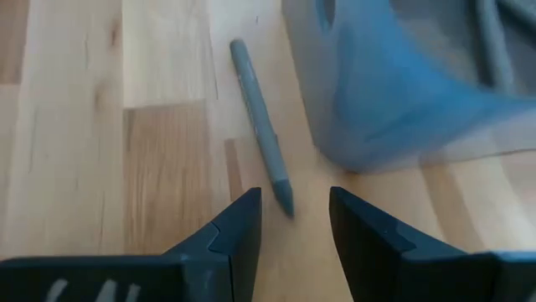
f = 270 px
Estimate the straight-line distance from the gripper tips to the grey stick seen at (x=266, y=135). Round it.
0.03m
